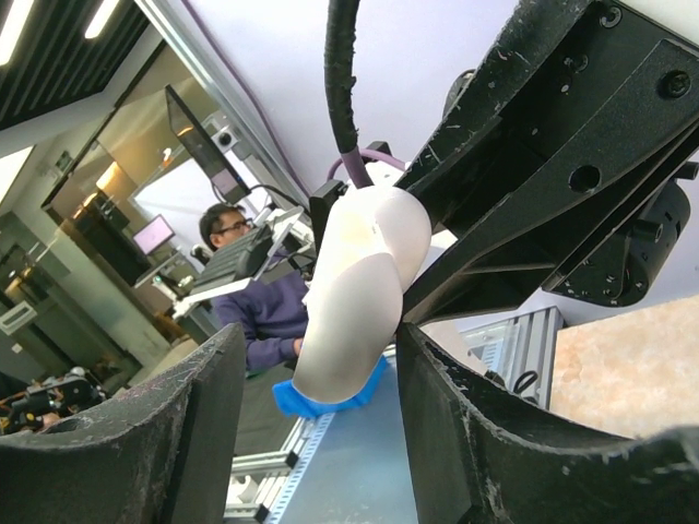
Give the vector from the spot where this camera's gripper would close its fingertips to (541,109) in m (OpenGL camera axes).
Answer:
(0.077, 0.075, -0.020)

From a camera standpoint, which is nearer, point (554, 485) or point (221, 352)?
point (554, 485)

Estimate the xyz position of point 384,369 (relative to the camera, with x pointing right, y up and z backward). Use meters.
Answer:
(0.076, -0.234, -1.029)

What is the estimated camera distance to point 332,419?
3.263ft

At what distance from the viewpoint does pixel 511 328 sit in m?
0.870

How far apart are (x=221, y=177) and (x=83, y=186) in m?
4.488

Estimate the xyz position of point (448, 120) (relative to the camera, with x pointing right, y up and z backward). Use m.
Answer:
(0.033, 0.048, -0.161)

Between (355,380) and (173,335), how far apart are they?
525.6cm

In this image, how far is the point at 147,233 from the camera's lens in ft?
12.294

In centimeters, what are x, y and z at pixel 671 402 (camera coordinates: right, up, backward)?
(37.9, -16.6, -56.3)

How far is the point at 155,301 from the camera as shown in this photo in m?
4.833

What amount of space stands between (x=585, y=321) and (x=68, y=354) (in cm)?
555.2

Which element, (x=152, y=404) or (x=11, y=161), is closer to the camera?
(x=152, y=404)

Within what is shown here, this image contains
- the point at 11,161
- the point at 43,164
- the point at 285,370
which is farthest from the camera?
the point at 43,164

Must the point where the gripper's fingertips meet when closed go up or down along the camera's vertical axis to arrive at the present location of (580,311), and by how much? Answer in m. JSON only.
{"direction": "down", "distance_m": 0.063}

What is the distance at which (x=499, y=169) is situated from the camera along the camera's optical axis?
7.16 inches

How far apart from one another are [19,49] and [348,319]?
3894mm

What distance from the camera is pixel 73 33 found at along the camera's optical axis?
10.877ft

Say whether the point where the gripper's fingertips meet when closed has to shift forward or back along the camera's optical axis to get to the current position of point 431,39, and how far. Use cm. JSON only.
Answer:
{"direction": "forward", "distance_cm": 51.5}

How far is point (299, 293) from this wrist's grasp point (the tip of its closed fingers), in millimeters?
1832

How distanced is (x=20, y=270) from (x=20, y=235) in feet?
1.230

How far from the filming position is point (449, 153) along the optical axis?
159mm

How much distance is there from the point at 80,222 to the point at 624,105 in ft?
17.773

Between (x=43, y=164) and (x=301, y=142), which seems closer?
(x=301, y=142)

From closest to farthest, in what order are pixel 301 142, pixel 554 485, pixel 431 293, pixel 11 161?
pixel 554 485, pixel 431 293, pixel 301 142, pixel 11 161

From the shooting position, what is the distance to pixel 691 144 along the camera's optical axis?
0.153 metres

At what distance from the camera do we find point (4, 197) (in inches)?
185.24
